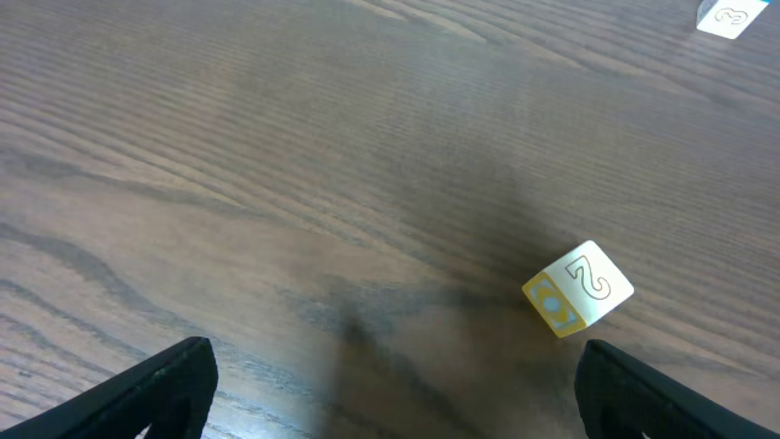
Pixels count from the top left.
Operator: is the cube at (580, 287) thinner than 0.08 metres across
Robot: yes
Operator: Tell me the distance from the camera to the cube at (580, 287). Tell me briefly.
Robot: Roughly 0.171 metres.
